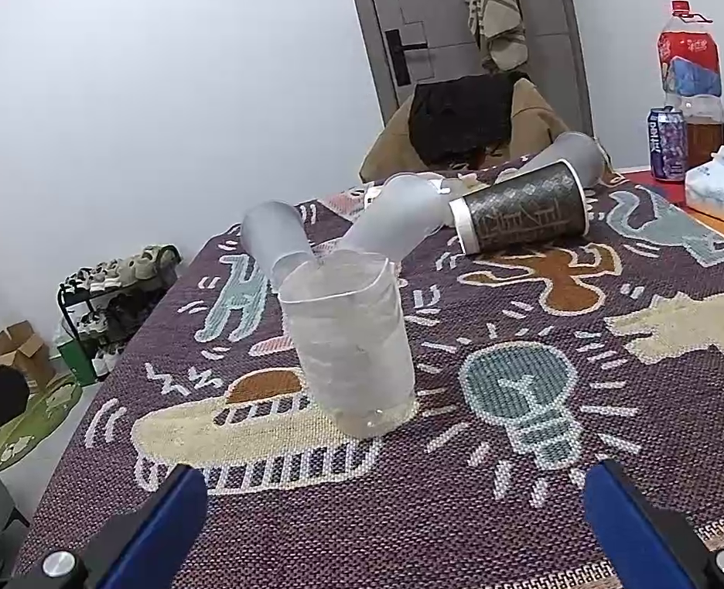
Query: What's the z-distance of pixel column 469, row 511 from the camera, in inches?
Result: ~9 inches.
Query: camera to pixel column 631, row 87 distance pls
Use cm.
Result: ~143 centimetres.
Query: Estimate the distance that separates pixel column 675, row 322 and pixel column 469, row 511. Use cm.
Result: ~23 centimetres.
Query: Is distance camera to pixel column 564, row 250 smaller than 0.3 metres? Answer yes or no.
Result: No.
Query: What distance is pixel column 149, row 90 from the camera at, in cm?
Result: ~180 centimetres.
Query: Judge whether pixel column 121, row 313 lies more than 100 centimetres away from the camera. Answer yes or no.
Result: Yes.
